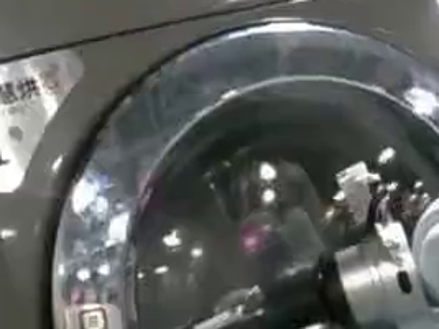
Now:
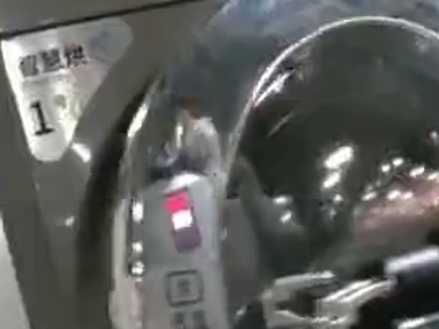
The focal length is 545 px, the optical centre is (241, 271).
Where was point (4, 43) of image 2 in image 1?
out of view
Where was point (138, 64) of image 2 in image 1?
[91, 95]
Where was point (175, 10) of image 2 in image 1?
[126, 41]
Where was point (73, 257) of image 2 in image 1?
[32, 284]
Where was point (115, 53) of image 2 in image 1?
[68, 84]
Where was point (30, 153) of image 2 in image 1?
out of view
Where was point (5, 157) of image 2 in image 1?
out of view
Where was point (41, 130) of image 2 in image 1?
out of view
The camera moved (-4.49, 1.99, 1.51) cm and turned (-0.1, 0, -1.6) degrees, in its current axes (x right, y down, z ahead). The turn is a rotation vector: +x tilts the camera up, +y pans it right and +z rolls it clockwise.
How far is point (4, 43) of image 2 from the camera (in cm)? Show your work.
Same point in image 1: out of view, so can't triangulate
Estimated depth ≈ 51.2 cm
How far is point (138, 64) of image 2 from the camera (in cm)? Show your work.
Same point in image 1: (91, 95)
Lens distortion: small
Without the rotation = (91, 95) rotated by (0.1, 0, 1.6) degrees = (96, 90)
Disparity in x = 96 − 138 = -42 px
Pixels from centre = 96 − 241 = -145 px
Depth = (focal length × move right − pixels from centre × move ahead) ÷ disparity = (545 × (-4.49) − (-145) × 1.51) ÷ (-42) = (-2447.05 − (-218.95)) ÷ (-42) = -2228.1 ÷ (-42) = 53.0 cm
